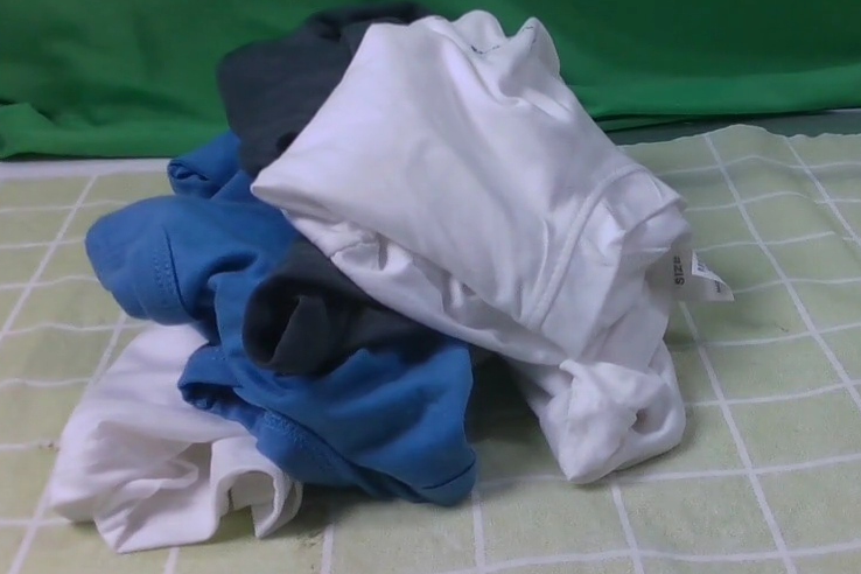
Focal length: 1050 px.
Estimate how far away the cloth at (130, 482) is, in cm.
32.1
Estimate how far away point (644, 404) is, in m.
0.360
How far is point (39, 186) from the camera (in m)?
0.560
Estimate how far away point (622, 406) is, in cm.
35.4
